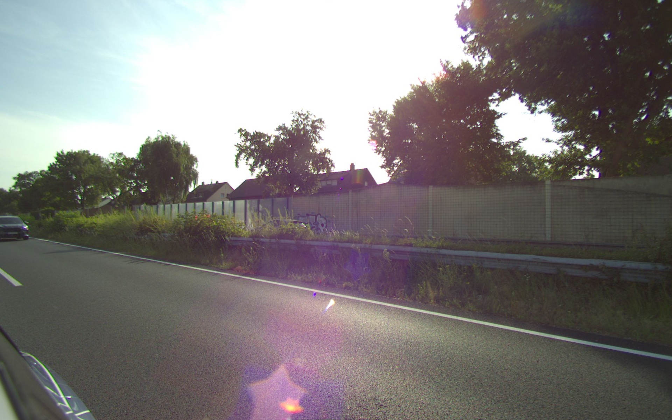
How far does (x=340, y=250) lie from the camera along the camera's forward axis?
920cm

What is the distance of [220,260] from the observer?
11.6 metres

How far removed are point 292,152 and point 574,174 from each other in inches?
985

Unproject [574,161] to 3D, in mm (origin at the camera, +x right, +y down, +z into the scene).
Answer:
(13510, -2552, 19320)

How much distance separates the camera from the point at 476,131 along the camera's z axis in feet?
70.3

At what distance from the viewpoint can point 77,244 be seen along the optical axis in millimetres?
19989

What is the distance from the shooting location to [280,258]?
33.5 feet

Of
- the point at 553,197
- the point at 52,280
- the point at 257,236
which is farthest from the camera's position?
the point at 553,197

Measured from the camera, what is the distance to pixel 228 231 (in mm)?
13528

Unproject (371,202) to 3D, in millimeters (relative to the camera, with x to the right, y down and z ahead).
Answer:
(2706, -403, 23437)

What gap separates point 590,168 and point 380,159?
12453 mm

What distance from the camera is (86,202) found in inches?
3136

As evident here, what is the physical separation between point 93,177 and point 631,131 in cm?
7233

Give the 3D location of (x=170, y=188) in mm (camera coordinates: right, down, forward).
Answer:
(-24916, -2997, 54293)

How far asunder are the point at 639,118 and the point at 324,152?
27514 mm

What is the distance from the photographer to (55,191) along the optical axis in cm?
7837

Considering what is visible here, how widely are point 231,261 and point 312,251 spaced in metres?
2.91

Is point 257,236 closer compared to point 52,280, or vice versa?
point 52,280

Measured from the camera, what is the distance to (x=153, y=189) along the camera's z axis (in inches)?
2186

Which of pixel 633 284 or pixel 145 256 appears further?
pixel 145 256

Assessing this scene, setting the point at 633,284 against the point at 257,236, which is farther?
the point at 257,236

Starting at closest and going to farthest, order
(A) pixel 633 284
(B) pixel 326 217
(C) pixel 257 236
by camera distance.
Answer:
(A) pixel 633 284 < (C) pixel 257 236 < (B) pixel 326 217

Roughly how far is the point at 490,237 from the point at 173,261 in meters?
15.3
